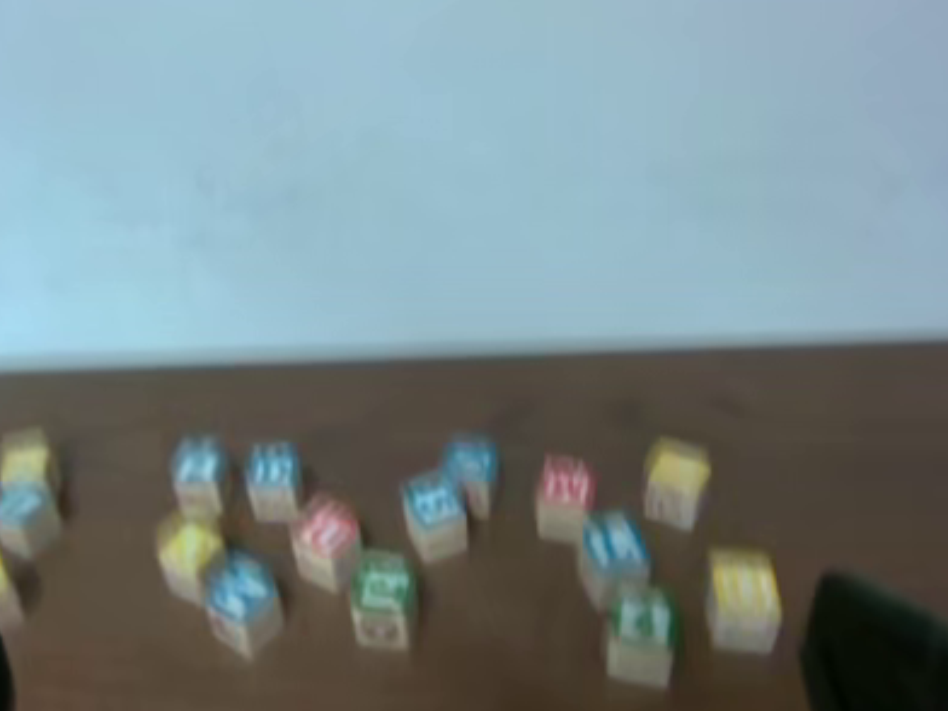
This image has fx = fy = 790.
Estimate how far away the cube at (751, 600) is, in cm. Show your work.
Real span ≈ 3.3 cm
Edge pixels: (709, 600), (779, 600)
Apparent span = 779 - 709 = 70 px
Depth = focal length · real span / apparent span = 790 · 3.3 / 70 = 37.2 cm
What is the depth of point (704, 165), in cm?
55.9
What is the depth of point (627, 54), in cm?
52.2
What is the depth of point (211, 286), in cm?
64.3
